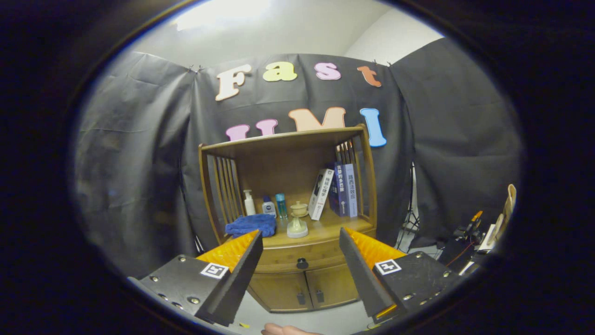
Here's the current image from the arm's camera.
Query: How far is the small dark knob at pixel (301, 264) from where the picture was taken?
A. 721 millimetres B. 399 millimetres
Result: B.
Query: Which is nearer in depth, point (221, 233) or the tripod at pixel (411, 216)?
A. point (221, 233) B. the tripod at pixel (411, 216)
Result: A.
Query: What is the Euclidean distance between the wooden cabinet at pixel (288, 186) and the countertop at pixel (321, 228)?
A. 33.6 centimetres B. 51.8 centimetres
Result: A.
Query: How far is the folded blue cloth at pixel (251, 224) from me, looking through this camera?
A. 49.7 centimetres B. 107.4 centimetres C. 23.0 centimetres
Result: A.
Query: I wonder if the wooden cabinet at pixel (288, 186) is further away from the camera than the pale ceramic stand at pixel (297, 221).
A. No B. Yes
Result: B.
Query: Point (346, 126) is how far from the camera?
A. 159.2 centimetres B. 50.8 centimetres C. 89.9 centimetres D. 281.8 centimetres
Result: C.
